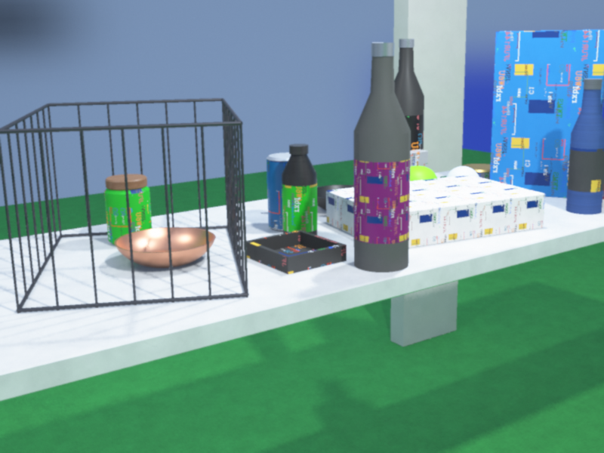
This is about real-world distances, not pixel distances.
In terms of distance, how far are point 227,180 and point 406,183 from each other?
1.055ft

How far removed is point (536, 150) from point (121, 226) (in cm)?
79.8

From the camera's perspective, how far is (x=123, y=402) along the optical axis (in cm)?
238.6

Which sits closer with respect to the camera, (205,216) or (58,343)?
(58,343)

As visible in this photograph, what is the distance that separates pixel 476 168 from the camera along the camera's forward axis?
1608 millimetres

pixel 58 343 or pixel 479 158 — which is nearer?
pixel 58 343

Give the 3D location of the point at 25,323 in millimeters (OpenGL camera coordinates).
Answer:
(-315, -110, -876)

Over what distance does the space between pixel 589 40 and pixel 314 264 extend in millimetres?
720

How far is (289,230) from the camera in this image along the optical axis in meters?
1.200

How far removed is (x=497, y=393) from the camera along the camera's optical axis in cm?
240.0

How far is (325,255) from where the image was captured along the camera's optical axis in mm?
1069

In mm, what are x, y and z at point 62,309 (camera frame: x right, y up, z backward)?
(-285, -98, -915)

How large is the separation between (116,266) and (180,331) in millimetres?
277

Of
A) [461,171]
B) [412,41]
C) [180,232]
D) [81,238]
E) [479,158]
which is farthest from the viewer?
[479,158]

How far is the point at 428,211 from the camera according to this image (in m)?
1.154

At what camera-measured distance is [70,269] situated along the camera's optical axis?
1076 millimetres

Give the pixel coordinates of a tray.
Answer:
[295, 246]

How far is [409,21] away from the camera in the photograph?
2.494m
